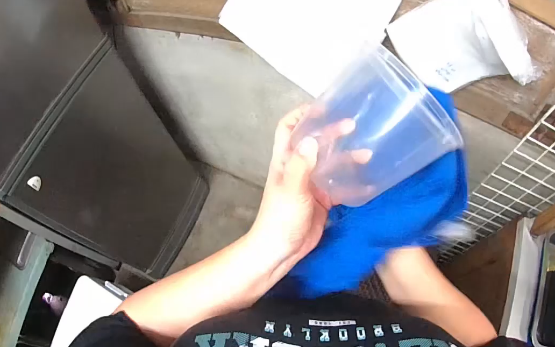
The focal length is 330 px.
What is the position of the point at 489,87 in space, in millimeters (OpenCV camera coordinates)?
(421, -185, 552)

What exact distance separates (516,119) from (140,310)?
0.75 metres

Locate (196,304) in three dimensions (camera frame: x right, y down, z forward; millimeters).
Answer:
(-78, 123, 291)

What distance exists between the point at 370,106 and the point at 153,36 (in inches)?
33.70

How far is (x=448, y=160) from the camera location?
24.7 centimetres

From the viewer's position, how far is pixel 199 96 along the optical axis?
1119 millimetres

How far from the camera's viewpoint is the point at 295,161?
0.25 metres

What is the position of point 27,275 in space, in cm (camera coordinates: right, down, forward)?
(-99.7, 36.7, 98.4)

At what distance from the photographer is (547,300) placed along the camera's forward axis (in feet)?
1.77

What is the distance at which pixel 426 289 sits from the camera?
294 mm

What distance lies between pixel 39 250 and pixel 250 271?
3.908 feet

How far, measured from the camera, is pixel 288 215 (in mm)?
269

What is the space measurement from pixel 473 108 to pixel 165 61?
91.1cm

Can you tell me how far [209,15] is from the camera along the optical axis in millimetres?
731

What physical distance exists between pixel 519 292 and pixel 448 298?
47.6 centimetres

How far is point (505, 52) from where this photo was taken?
1.295 ft

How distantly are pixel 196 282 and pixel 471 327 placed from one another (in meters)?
0.30

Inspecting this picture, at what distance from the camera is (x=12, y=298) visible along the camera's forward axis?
956 millimetres
